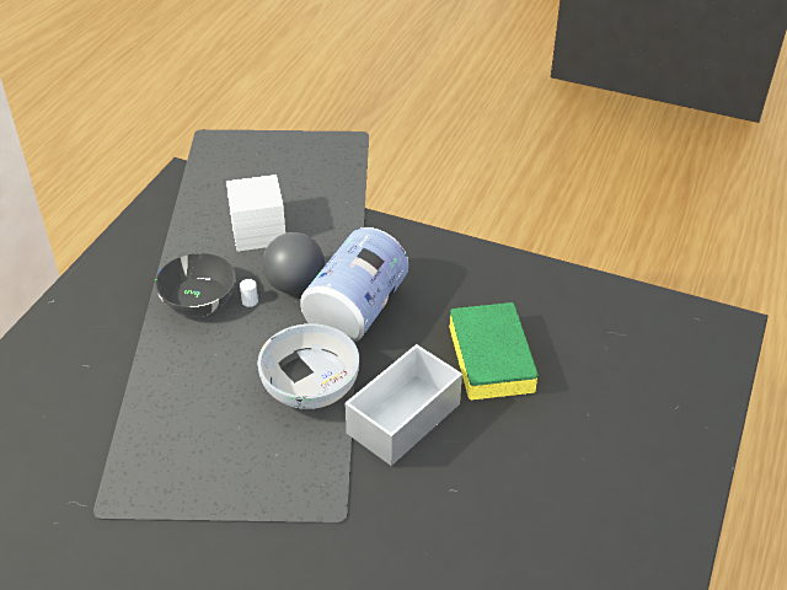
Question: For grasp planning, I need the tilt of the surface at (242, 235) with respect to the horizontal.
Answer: Roughly 90 deg

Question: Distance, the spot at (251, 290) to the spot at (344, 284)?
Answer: Roughly 122 millimeters

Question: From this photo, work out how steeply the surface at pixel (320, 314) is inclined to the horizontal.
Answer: Roughly 90 deg

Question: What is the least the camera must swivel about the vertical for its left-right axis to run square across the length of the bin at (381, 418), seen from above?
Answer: Roughly 42 deg

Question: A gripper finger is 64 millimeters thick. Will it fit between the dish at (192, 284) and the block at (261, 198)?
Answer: No

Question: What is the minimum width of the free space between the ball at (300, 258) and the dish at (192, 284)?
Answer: Roughly 30 millimeters

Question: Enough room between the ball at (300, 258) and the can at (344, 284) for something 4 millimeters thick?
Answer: Yes

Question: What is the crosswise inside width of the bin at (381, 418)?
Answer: Roughly 53 millimeters

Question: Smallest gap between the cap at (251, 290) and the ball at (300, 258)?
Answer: Roughly 13 millimeters

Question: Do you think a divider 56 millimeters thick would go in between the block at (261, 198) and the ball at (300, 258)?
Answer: No

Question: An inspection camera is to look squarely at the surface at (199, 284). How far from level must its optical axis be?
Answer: Roughly 89 deg

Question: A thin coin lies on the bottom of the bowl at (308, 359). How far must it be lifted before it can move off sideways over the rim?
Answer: Roughly 30 millimeters

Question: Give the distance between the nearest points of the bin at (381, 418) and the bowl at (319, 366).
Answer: Roughly 19 millimeters

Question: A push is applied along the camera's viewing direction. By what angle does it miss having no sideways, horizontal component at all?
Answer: Roughly 46 deg

